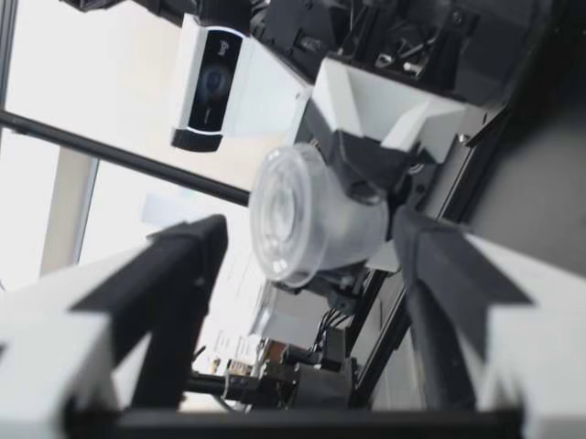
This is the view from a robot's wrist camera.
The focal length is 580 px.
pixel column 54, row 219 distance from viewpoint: 3.15 metres
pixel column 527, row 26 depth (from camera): 0.52 metres
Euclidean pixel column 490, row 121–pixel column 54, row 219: 2.96 metres
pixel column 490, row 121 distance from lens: 0.58 metres
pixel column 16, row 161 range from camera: 2.91 metres
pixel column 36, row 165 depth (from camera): 2.92 metres
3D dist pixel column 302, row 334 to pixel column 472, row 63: 2.04 metres
